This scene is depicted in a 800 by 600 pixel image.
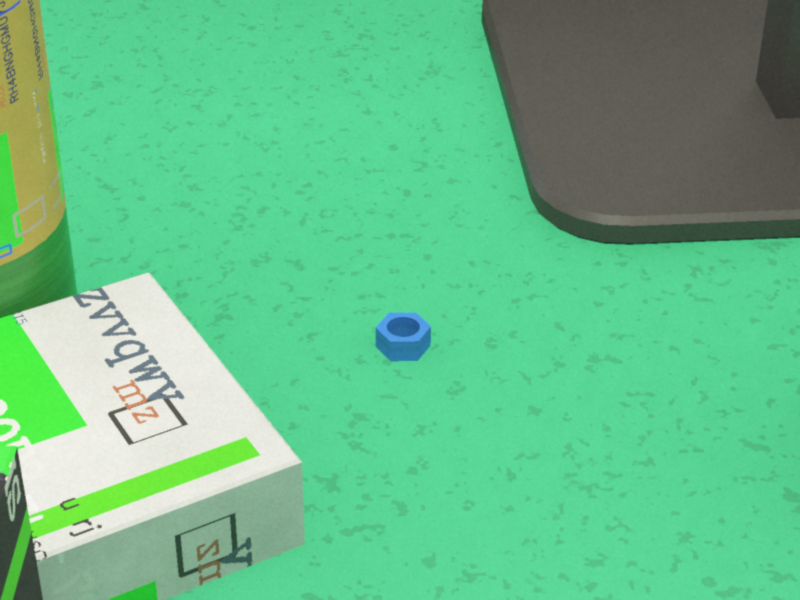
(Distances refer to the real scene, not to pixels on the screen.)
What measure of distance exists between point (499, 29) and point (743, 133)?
10.1 cm

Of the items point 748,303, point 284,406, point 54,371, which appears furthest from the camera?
point 748,303

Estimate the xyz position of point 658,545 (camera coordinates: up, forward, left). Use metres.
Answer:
(-0.057, 0.384, -0.060)

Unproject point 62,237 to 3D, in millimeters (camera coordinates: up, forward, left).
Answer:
(16, 423, 86)

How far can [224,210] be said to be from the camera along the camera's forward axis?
1.634 ft

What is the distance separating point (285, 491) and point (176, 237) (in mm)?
137

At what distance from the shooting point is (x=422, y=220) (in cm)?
49.5

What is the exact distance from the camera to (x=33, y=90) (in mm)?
392

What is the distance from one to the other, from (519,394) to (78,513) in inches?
4.99

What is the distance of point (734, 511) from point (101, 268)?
19.2cm

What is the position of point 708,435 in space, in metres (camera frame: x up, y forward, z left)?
(-0.034, 0.416, -0.077)

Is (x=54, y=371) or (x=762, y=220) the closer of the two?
(x=54, y=371)

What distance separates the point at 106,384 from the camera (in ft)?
1.273

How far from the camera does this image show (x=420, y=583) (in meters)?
0.374

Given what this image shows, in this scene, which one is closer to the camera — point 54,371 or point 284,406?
point 54,371

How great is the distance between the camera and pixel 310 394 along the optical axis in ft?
1.404

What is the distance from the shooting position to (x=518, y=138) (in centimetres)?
52.0

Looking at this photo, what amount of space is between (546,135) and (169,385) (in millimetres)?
177

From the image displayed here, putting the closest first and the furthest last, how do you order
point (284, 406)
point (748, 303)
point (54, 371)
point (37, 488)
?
point (37, 488)
point (54, 371)
point (284, 406)
point (748, 303)

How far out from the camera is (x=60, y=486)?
1.179 ft

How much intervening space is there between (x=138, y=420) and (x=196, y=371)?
0.021 metres

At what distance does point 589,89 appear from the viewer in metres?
0.540
